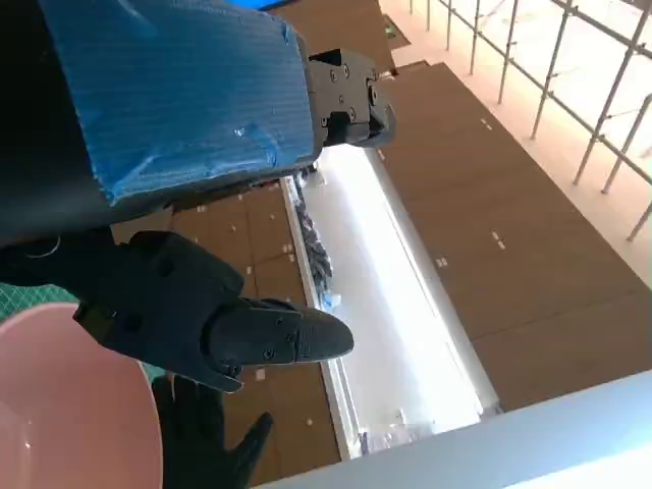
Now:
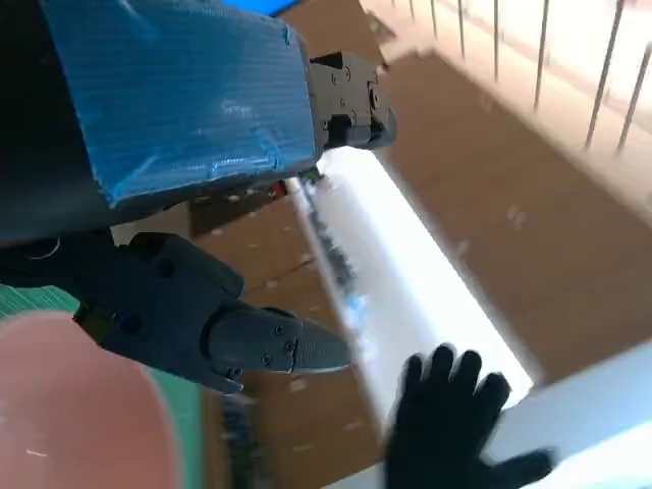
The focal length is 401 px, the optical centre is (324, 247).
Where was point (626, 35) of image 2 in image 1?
[628, 81]
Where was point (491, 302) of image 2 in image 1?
[463, 319]
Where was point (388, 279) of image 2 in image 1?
[365, 282]
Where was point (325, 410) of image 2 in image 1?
[284, 403]
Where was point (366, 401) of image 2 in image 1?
[326, 400]
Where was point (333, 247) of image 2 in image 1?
[316, 241]
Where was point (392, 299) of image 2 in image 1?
[367, 302]
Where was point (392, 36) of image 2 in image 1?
[404, 42]
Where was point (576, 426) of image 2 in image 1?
[530, 452]
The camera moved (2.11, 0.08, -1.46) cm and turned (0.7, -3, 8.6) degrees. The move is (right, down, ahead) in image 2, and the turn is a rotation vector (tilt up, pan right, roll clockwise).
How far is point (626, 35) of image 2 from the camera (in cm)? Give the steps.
Match in image 1: (628, 81)
Lens distortion: small
Corrected for the turn = (628, 81) rotated by (-0.7, 3, -8.6) degrees = (631, 33)
Shift in x = 631 − 626 = 5 px, too small to triangulate
Estimated depth ≈ 233.7 cm
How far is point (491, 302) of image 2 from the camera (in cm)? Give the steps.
Match in image 1: (463, 319)
Lens distortion: small
Corrected for the turn = (463, 319) rotated by (-0.7, 3, -8.6) degrees = (497, 302)
Shift in x = 497 − 491 = 6 px, too small to triangulate
Estimated depth ≈ 185.2 cm
